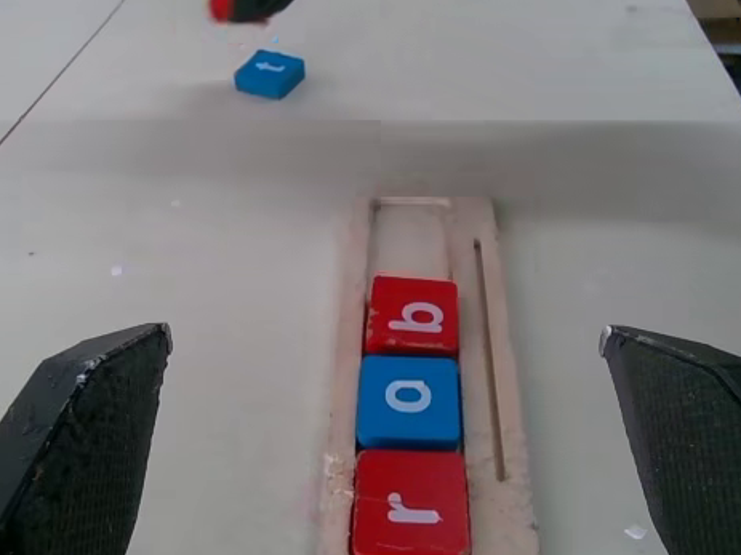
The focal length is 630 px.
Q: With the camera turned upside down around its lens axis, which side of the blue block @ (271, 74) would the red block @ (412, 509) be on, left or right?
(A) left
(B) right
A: (A)
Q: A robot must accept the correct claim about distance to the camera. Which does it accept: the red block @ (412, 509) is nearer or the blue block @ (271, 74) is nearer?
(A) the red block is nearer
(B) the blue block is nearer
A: (A)
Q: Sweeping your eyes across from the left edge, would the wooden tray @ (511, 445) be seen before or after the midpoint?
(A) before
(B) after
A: (B)
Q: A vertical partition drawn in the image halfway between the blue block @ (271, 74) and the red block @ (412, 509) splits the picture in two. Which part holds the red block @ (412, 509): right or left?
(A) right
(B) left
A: (A)
